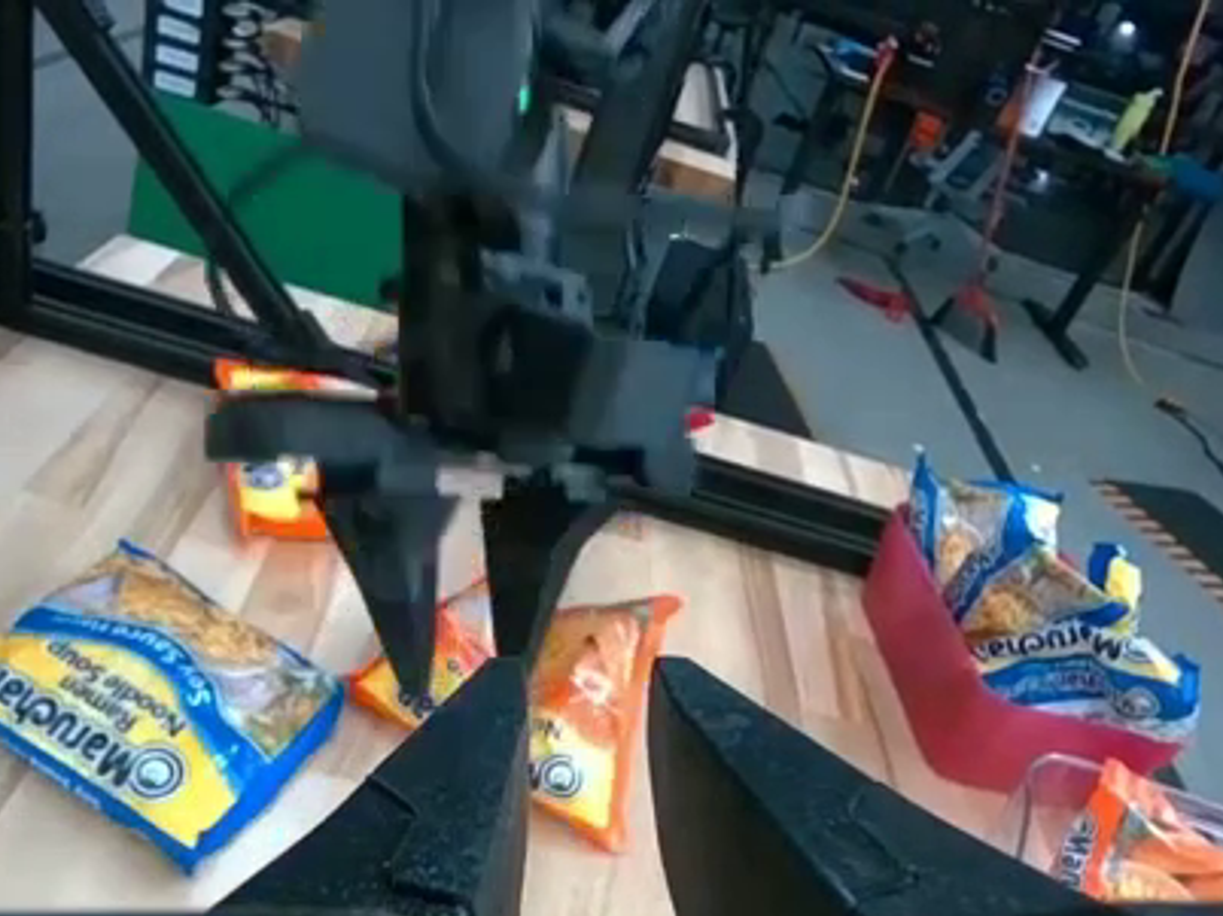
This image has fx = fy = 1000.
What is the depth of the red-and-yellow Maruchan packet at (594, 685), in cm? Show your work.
Real size ≈ 10.1 cm
Endpoints: (563, 820), (613, 607)
Apparent size = √((613 - 563)² + (820 - 607)²) = 219 px
Distance = focal length · real size / apparent size = 1000 · 10.1 / 219 = 46.1 cm
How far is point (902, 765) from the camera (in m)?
0.535
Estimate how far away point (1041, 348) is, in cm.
410.3
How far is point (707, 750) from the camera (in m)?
0.082
